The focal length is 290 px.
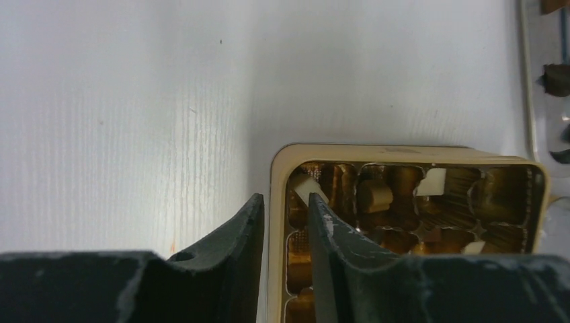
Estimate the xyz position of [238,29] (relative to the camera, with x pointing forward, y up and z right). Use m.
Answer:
(0.195, 0.090, -0.035)

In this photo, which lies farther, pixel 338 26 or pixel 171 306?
pixel 338 26

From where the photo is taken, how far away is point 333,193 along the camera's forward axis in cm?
19.5

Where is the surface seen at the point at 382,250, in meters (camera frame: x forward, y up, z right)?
(0.079, -0.024, 0.025)

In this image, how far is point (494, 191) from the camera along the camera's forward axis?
20.4 cm

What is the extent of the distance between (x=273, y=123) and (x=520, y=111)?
207mm

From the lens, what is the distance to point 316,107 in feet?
0.70

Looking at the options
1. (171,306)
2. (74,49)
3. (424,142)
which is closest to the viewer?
(171,306)

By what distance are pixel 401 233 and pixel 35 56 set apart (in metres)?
0.26

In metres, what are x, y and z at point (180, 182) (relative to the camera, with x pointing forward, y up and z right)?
(0.208, -0.014, -0.078)

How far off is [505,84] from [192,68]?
0.799ft

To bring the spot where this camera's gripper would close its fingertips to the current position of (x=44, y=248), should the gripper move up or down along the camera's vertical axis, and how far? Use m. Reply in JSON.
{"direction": "down", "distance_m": 0.042}

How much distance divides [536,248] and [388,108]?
0.456ft

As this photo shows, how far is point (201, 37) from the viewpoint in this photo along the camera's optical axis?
19.3 centimetres

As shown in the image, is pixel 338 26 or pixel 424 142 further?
pixel 424 142

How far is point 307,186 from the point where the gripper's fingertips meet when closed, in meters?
0.04

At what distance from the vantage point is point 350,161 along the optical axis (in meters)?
0.17

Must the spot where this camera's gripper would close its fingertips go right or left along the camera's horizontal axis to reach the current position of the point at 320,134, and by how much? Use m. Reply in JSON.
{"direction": "right", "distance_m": 0.025}

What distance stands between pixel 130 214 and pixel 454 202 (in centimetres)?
23.4

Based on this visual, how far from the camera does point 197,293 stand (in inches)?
1.87

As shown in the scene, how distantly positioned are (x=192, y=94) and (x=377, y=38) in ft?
0.45

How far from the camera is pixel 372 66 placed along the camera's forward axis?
0.21 meters

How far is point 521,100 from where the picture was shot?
0.24 metres

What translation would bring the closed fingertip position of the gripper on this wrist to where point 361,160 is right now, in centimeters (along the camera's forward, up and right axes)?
(2.1, 2.0, 4.4)

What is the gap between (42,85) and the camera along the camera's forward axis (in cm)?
18.3

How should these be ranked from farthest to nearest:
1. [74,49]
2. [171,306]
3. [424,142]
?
1. [424,142]
2. [74,49]
3. [171,306]
